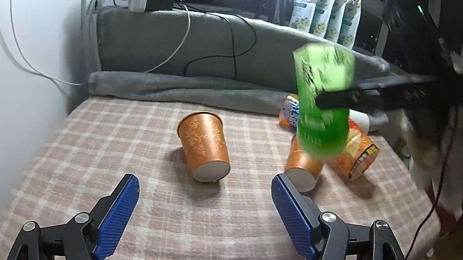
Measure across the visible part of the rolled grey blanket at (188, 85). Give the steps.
Real size: about 5.7 cm
Endpoints: (187, 102), (190, 77)
Apparent size = sqrt((190 - 187)^2 + (102 - 77)^2) = 25 px
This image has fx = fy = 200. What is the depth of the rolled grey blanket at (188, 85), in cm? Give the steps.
Depth = focal length * real size / apparent size = 200 * 5.7 / 25 = 45.6 cm
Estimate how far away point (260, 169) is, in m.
0.310
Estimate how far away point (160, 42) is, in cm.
42.9
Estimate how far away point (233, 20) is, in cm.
40.1
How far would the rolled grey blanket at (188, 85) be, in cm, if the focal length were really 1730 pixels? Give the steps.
Depth = focal length * real size / apparent size = 1730 * 5.7 / 25 = 394.4 cm
